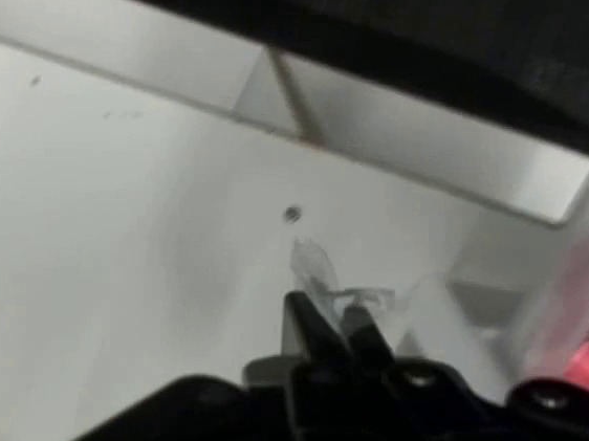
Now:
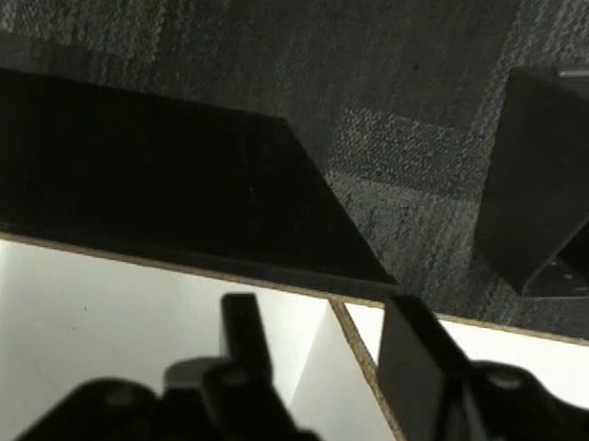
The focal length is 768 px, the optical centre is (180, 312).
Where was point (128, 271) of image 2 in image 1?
[440, 116]
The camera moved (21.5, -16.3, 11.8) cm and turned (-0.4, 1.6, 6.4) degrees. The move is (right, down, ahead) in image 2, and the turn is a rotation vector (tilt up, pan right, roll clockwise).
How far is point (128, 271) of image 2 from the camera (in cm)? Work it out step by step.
In image 1: (440, 116)
Lens distortion: small
Corrected for the turn = (440, 116) rotated by (0.4, -1.6, -6.4) degrees = (393, 86)
Parallax in x = 393 - 128 = 265 px
Pixels from centre = 393 - 180 = 213 px
Depth = (focal length × move right - pixels from centre × move ahead) / parallax = (768 × 21.5 - 213 × 11.8) / 265 = (16512 - 2513.4) / 265 = 13998.6 / 265 = 52.8 cm
